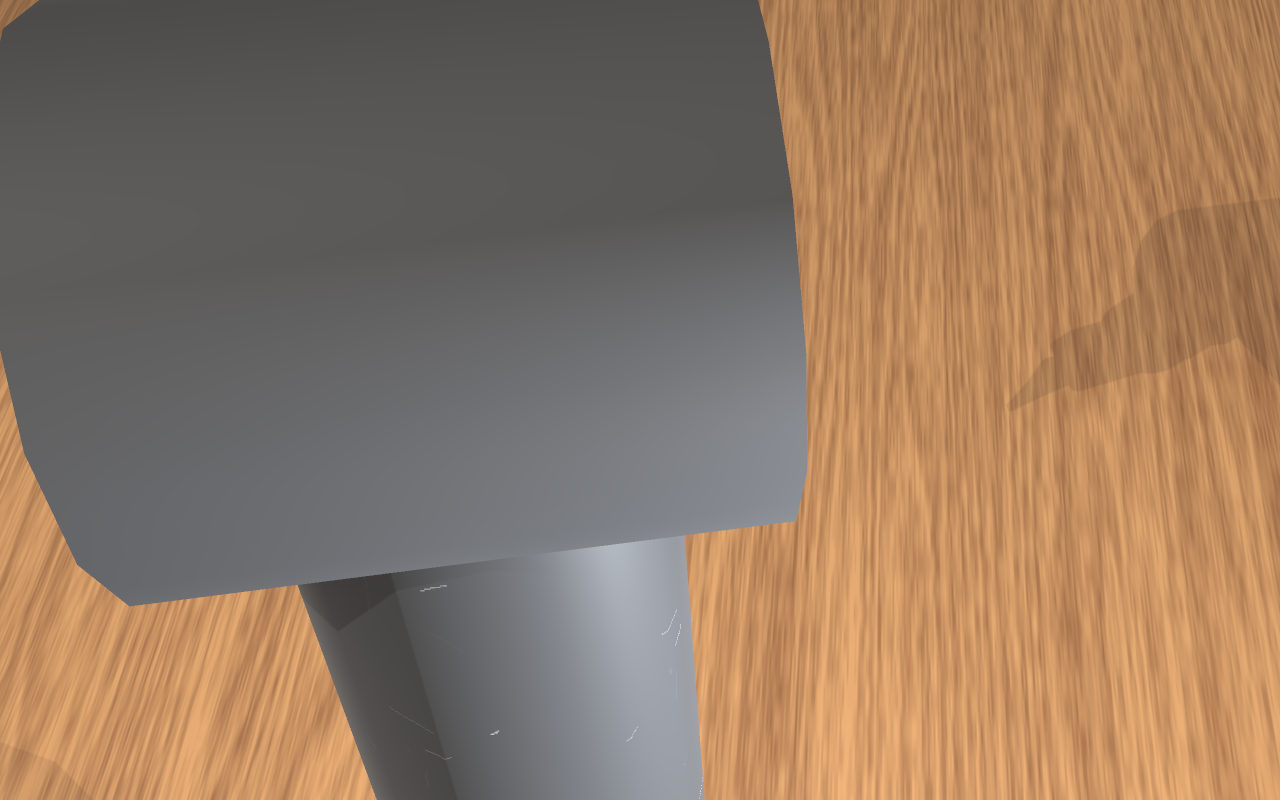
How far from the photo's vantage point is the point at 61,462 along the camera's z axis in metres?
0.212

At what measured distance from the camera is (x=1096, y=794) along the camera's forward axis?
4.424 feet

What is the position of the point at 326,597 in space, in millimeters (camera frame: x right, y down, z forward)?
(-58, 37, 273)

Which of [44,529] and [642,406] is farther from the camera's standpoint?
[44,529]

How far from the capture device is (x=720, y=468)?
22.6 centimetres

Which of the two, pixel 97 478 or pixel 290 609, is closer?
pixel 97 478

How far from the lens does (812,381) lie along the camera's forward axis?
1.651 m

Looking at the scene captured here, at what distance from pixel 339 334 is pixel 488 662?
88 millimetres

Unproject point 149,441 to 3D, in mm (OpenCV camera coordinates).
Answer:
(-70, 6, 211)

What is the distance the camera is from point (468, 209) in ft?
0.678

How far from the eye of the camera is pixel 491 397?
8.36 inches

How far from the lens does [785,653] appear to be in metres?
1.451

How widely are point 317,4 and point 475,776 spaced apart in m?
0.158

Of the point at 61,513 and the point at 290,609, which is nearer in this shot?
the point at 61,513

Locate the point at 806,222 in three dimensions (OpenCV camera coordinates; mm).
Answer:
(203, -216, 1797)

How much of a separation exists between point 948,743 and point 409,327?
126.5 centimetres

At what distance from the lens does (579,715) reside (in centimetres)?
29.3

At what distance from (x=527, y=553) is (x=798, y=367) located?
0.202 feet

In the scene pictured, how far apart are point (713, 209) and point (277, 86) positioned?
0.065 metres

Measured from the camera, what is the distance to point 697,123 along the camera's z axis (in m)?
0.209
